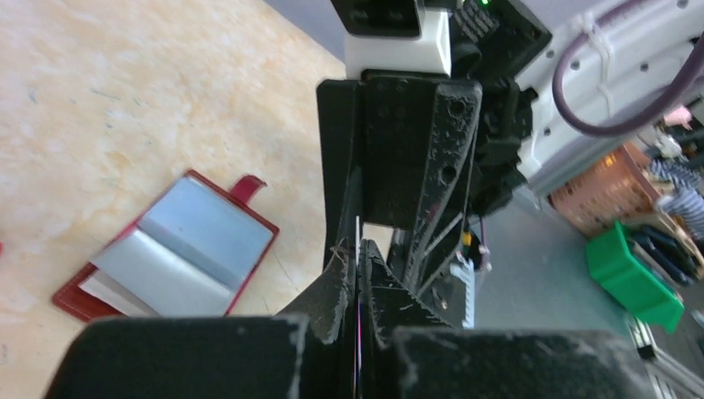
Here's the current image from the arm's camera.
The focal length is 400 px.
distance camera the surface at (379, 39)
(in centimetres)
21.0 cm

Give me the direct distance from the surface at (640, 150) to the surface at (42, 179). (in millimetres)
1046 mm

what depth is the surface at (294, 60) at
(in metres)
0.605 m

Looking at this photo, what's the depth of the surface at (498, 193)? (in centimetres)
43.9 cm

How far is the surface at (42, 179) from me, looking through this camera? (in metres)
0.299 m

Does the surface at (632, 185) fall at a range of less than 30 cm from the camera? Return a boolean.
False

